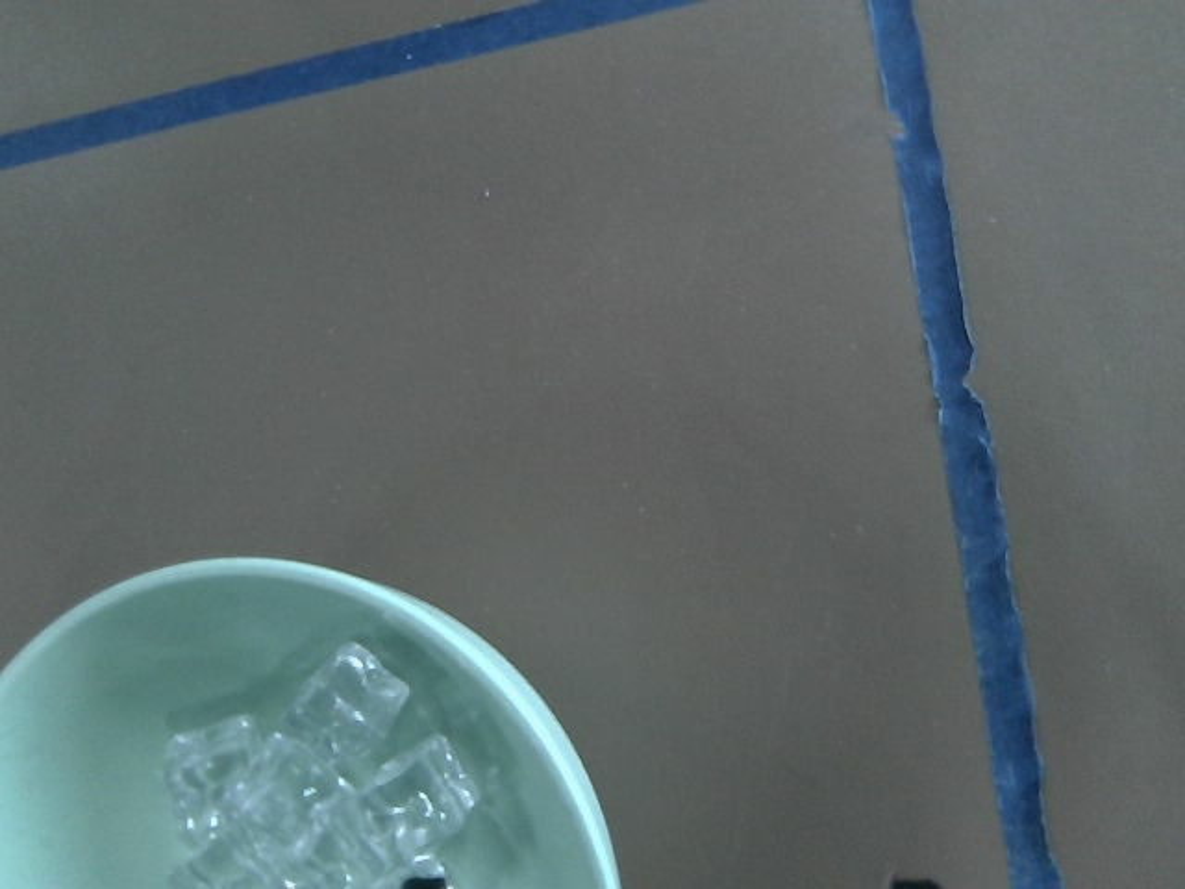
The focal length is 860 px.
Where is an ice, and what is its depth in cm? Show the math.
Pixel: (421, 795)
Edge pixels: (374, 828), (464, 769)
Size in pixels = sqrt((464 - 374)^2 + (828 - 769)^2) = 108 px
Real size: about 2.4 cm
Distance from the camera = focal length * real size / size in pixels = 860 * 2.4 / 108 = 19.1 cm
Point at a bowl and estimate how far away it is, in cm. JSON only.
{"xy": [195, 643], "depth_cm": 18.7}
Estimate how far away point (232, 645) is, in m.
0.189
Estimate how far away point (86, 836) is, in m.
0.186
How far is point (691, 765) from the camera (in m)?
0.191
